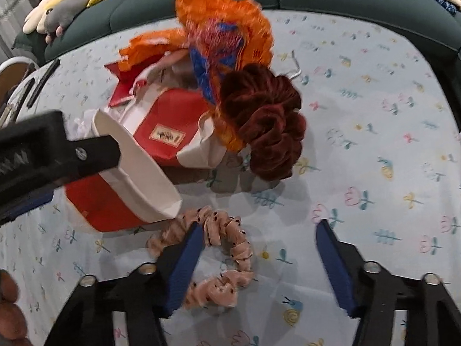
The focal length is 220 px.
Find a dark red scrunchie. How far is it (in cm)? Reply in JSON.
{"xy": [266, 120], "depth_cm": 12.7}
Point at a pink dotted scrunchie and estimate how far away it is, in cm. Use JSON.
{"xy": [223, 258], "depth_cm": 14.3}
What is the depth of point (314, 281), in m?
0.132
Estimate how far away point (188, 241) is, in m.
0.094
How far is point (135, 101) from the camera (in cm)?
16.3
